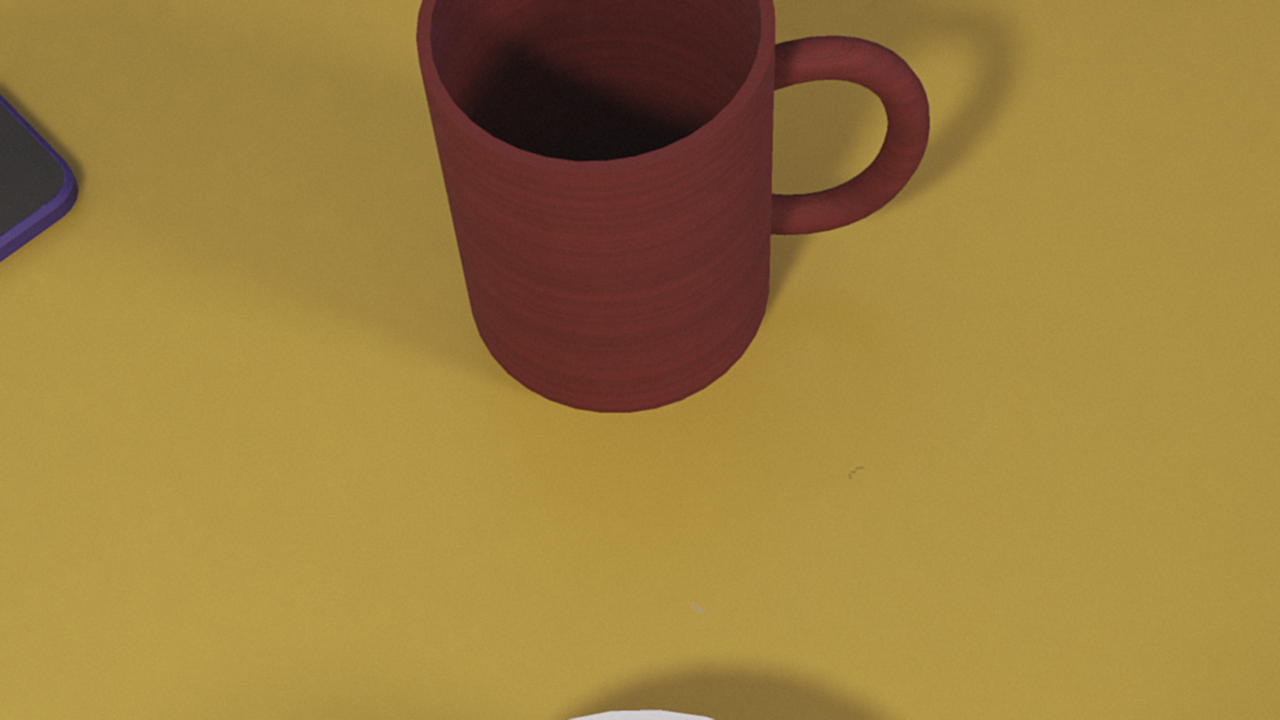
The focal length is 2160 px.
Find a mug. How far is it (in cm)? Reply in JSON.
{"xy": [647, 230], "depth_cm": 46.2}
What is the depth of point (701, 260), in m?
0.482
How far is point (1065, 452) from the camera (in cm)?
52.2
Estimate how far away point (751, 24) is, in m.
0.477
